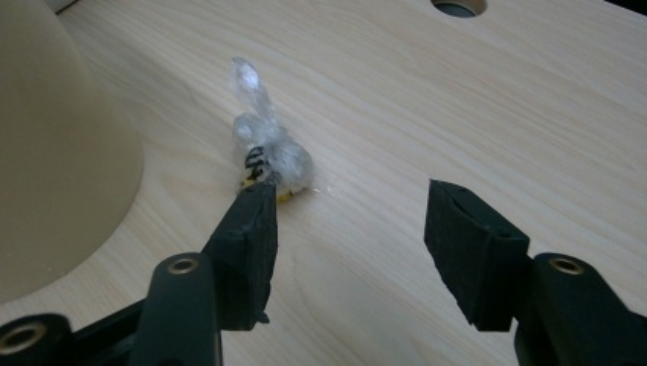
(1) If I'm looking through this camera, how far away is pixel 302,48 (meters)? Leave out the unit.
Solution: 0.253
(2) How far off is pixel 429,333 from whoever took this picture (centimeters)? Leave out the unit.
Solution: 15.6
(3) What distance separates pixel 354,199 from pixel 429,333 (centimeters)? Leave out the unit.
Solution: 7.8
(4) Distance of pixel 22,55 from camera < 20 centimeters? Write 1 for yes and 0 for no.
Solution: 1
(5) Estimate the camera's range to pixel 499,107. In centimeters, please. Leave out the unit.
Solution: 22.8
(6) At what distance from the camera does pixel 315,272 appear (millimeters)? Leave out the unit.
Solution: 169
